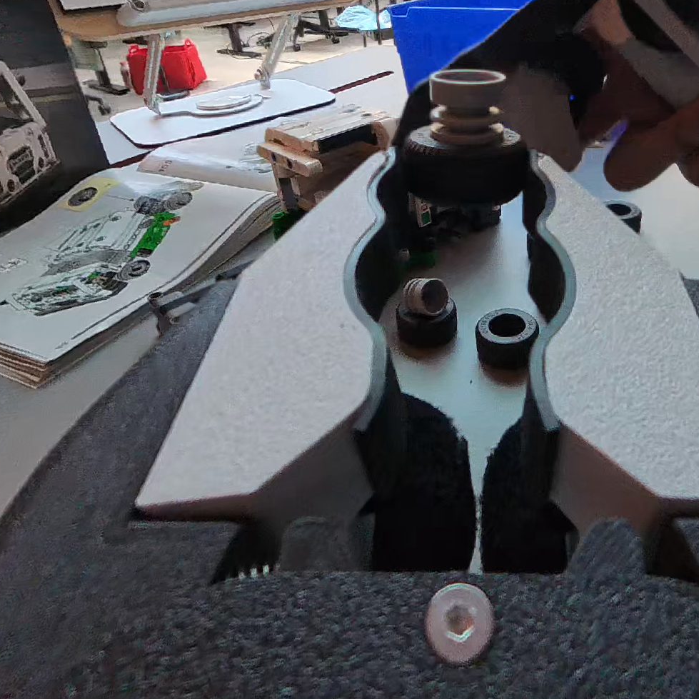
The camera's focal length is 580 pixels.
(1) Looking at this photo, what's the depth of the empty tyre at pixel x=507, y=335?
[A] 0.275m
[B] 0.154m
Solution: A
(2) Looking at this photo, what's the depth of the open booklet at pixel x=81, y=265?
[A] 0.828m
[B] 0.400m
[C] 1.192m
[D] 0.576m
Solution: B
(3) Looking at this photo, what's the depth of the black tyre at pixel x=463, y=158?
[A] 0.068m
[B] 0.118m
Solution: B
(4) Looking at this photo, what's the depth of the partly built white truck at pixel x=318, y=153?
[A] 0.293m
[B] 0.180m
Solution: A
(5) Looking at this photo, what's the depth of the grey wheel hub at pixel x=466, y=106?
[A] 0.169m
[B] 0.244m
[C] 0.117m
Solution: C
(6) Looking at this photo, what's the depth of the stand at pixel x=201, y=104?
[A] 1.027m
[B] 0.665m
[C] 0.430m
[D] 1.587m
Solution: B
